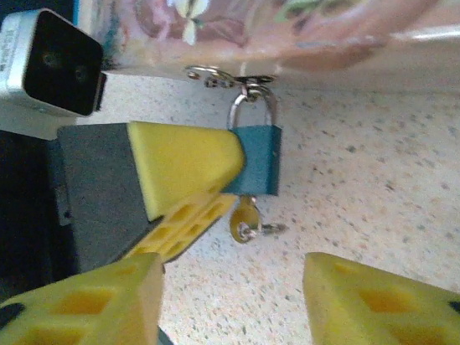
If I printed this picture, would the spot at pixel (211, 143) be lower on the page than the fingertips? No
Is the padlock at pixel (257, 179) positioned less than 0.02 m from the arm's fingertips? No
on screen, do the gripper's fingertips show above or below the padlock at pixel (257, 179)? Below
